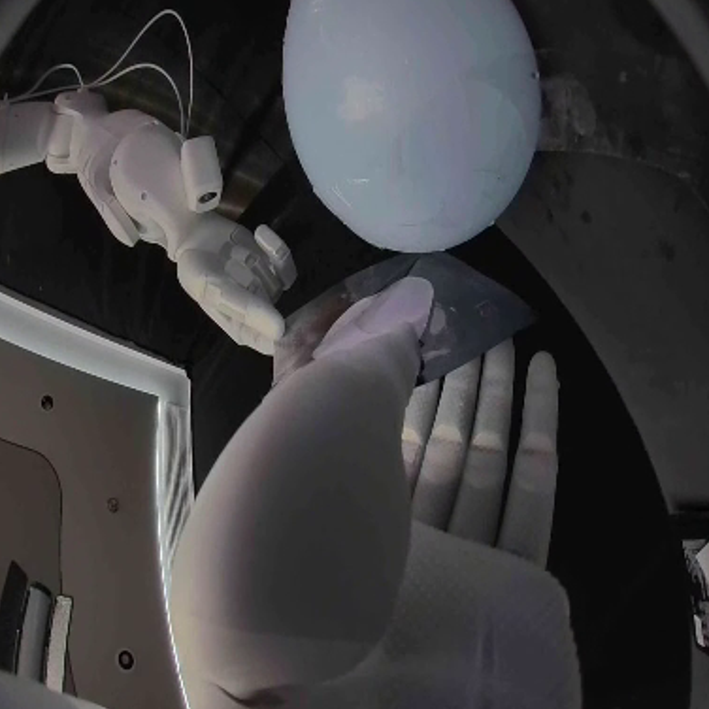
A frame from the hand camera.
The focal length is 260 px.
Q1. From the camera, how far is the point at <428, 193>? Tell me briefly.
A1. The point at <428, 193> is at a depth of 12.7 cm.

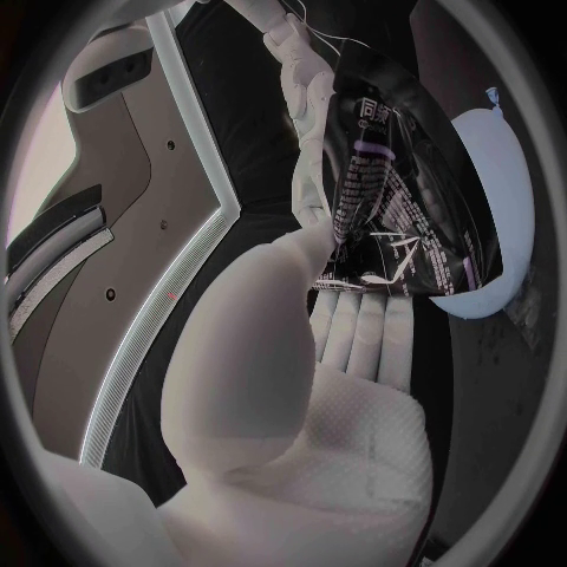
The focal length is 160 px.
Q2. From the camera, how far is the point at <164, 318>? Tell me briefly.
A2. The point at <164, 318> is at a depth of 113.5 cm.

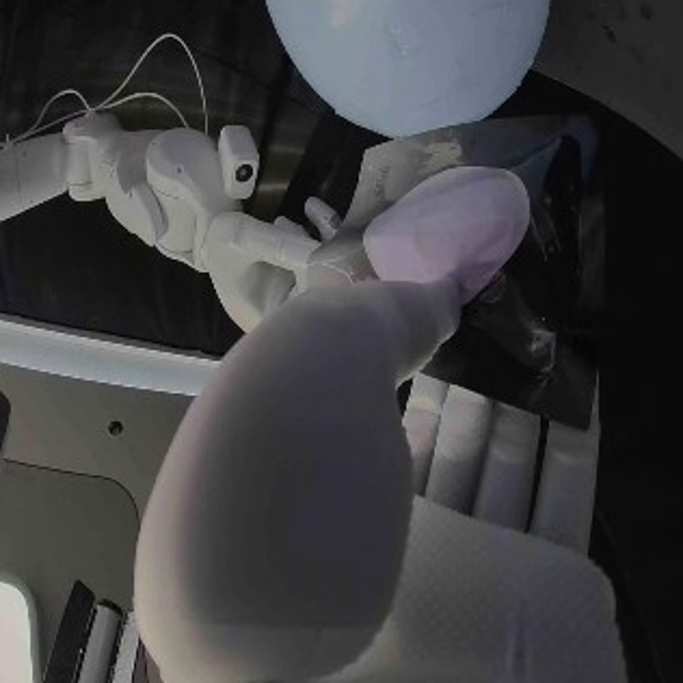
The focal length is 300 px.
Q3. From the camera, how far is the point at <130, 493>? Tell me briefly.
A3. The point at <130, 493> is at a depth of 116.1 cm.

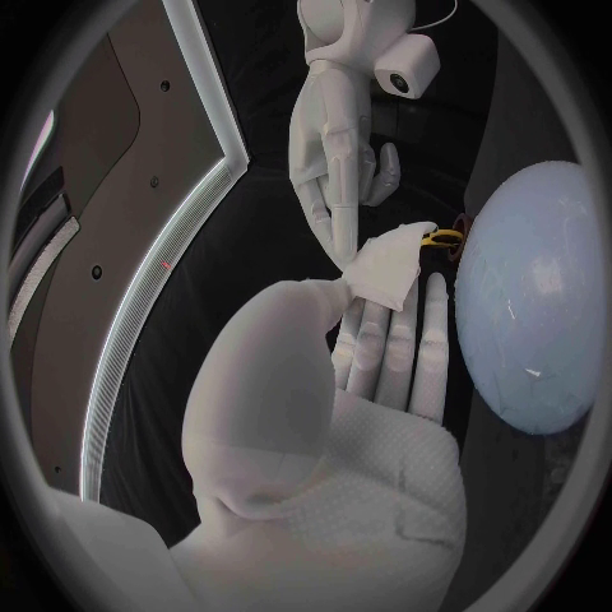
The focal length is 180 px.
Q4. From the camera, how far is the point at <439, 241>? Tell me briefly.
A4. The point at <439, 241> is at a depth of 26.7 cm.

